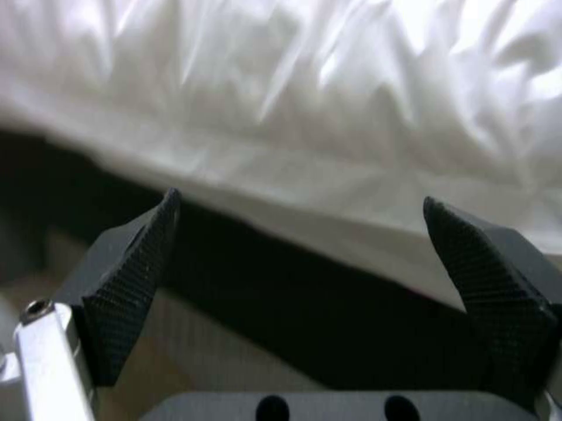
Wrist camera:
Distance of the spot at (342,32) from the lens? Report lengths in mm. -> 220 millimetres
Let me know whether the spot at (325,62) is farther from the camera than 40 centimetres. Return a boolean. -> false
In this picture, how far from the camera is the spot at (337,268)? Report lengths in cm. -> 29.7 centimetres
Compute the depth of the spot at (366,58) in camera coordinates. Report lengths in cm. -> 21.3 centimetres
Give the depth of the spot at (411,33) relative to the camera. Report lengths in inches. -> 8.0 inches
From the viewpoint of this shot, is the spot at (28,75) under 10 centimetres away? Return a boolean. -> false
